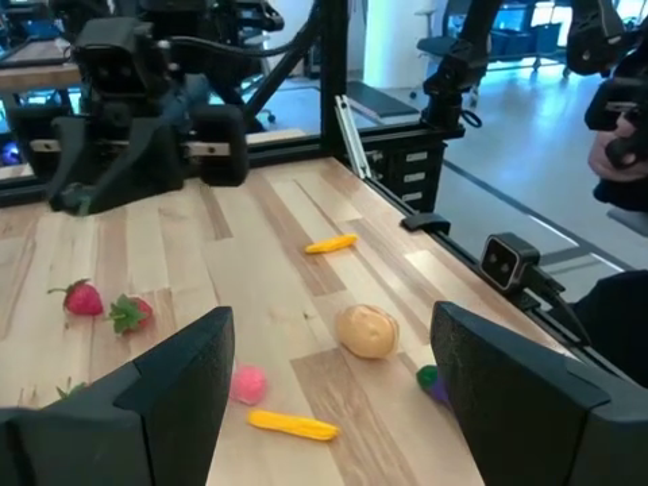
- The pink ball located at (249, 386): lateral and vertical shift needed to align the TCP? Answer in a sentence.
- 1.7 inches left and 6.3 inches down should do it.
- How far in front of the end effector tip, along its axis, is the pink ball located at (249, 386)? Tell me briefly.
- Approximately 7.2 inches.
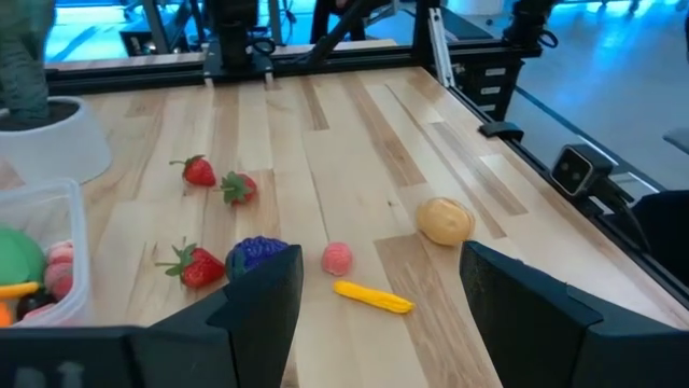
- The small dark ball located at (37, 300): lateral and vertical shift needed to align the TCP? Answer in a sentence.
- 9.7 inches left and 4.2 inches down should do it.
- How far in front of the end effector tip, along its axis, is the pink ball located at (336, 253)? Tell me briefly.
- Approximately 6.9 inches.
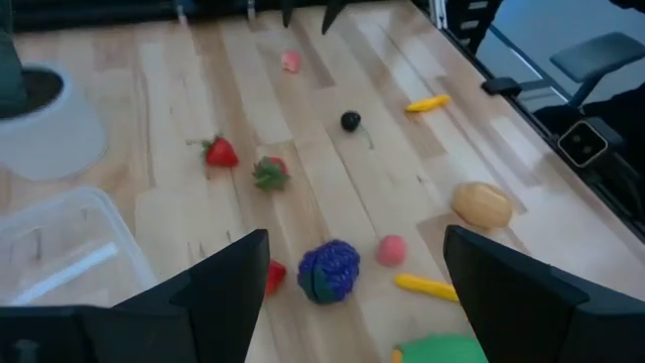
- The small pink ball located at (393, 246): lateral and vertical shift needed to align the TCP? Answer in a sentence.
- 2.0 inches right and 3.9 inches down should do it.
- How far in front of the end effector tip, along its axis, is the small pink ball located at (393, 246)? Tell me briefly.
- Approximately 6.5 inches.
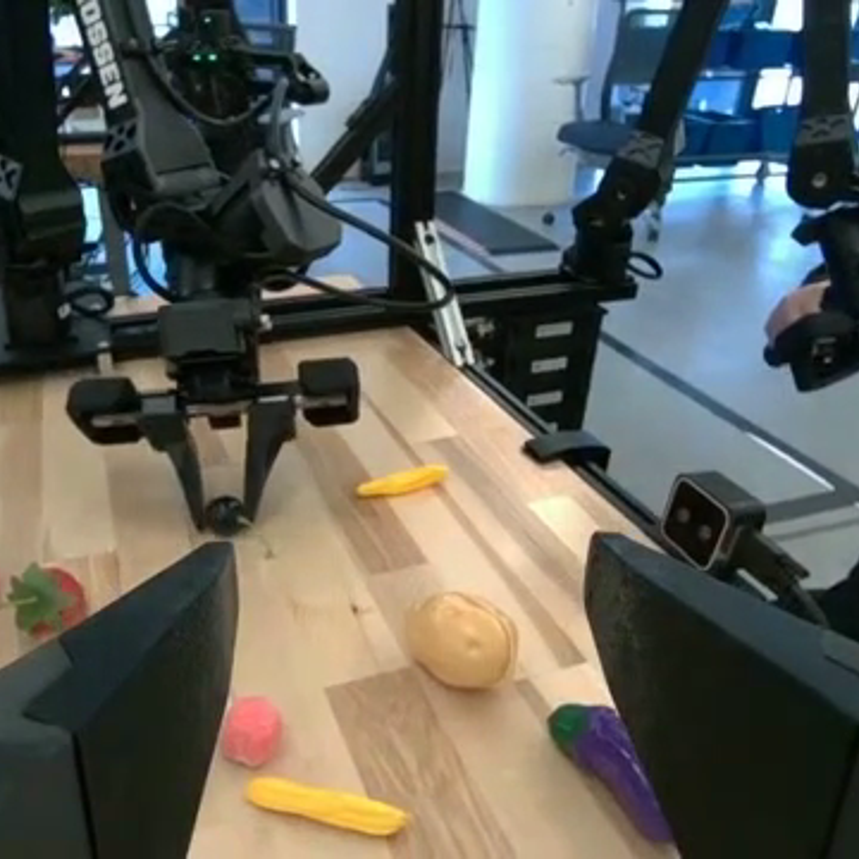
- The pink ball located at (251, 724): lateral and vertical shift needed to align the TCP? Answer in a sentence.
- 1.9 inches left and 7.0 inches down should do it.
- How far in front of the end effector tip, along its axis, is the pink ball located at (251, 724)? Tell me briefly.
- Approximately 7.0 inches.
